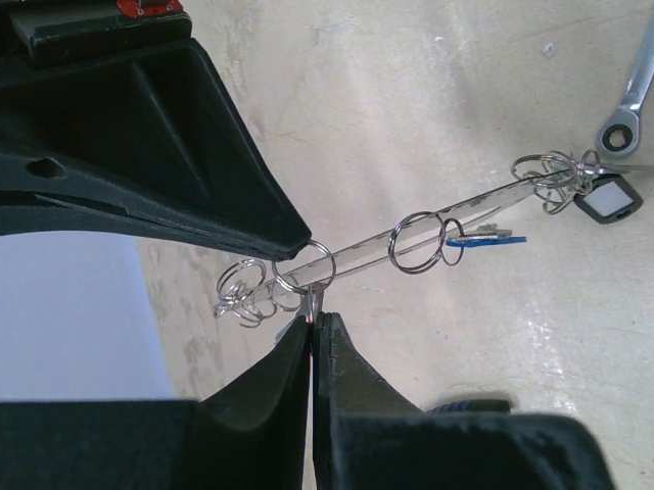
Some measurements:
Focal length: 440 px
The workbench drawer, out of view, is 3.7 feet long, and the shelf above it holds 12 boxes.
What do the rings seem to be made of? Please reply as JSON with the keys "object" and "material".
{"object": "rings", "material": "metal"}
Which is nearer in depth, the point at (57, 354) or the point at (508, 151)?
point at (508, 151)
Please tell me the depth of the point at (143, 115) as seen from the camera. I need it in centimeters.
14.5
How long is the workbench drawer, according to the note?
3.7 feet
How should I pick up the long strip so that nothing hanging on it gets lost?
Lift it slowly and keep it level so that the loose rings don't slide off the ends.
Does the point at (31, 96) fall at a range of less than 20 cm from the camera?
yes
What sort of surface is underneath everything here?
It is a pale, scuffed, flat surface with some marks and specks on it.
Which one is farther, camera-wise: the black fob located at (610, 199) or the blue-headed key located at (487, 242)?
blue-headed key
